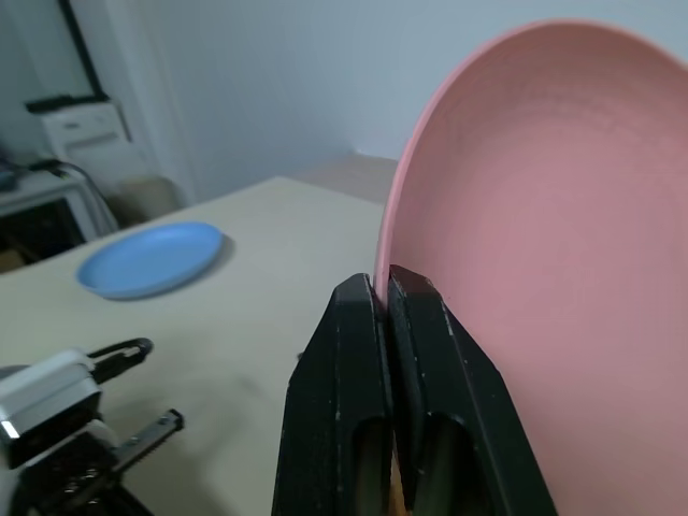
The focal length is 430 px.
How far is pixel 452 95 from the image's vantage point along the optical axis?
4.15 inches

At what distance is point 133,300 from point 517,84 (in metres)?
0.512

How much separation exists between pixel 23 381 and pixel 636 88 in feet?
0.870

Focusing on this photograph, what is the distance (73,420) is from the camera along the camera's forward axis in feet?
0.632

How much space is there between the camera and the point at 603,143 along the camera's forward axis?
14.7cm

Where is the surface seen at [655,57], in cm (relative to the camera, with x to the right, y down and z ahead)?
(10.2, -6.4, 13.6)

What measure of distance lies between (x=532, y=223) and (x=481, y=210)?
0.78 inches

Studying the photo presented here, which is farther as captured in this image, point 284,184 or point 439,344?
point 284,184

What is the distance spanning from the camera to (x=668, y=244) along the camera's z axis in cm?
15.0

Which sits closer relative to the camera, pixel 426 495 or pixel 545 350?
pixel 426 495

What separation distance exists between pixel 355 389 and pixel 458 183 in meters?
0.079

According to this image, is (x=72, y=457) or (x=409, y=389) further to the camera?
(x=72, y=457)

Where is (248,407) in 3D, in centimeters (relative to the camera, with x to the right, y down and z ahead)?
(-7.1, 11.9, 33.1)

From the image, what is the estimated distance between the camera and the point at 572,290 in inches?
5.19

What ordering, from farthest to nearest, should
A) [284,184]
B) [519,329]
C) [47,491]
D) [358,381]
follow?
[284,184] → [47,491] → [519,329] → [358,381]

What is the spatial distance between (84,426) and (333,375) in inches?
7.67

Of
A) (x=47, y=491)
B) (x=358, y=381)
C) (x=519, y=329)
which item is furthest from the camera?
(x=47, y=491)

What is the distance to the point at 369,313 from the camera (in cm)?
7.3

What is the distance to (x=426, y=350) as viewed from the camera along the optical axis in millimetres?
66

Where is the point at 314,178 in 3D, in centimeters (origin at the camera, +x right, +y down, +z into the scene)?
(-4.9, -15.4, 84.4)

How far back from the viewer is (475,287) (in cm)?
12.0

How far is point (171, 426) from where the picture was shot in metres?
0.249

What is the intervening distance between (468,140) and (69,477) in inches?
8.81
